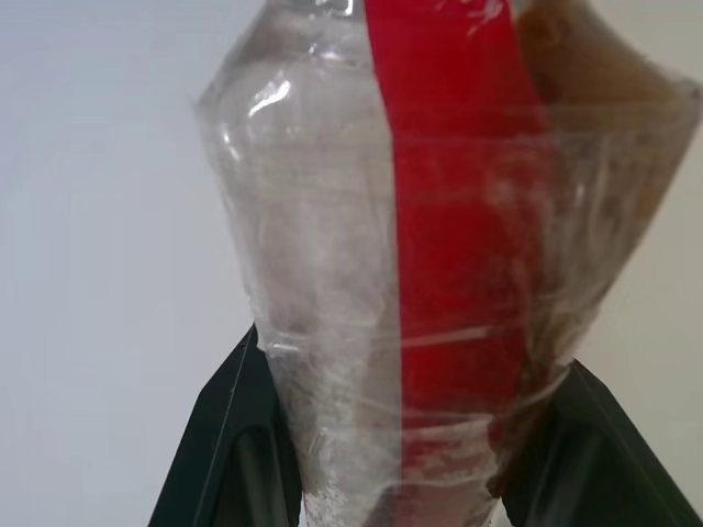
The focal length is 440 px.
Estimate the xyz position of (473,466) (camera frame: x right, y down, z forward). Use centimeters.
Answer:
(1.9, 3.1, 6.7)

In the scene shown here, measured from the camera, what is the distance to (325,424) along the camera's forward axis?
0.065m

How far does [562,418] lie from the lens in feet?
0.214

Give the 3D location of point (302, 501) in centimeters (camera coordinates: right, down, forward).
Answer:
(-0.8, 4.0, 7.4)

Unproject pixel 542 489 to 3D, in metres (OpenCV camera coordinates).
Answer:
(0.031, 0.036, 0.069)

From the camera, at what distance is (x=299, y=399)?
0.217 ft

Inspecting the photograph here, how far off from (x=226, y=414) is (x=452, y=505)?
0.039 metres

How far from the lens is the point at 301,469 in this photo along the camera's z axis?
70 millimetres

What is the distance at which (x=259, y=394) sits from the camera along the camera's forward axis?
0.218 feet

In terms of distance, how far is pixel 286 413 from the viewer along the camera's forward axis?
67mm

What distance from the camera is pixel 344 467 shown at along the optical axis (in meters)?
0.068

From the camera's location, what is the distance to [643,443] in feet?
0.217

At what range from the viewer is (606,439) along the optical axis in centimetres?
6.4
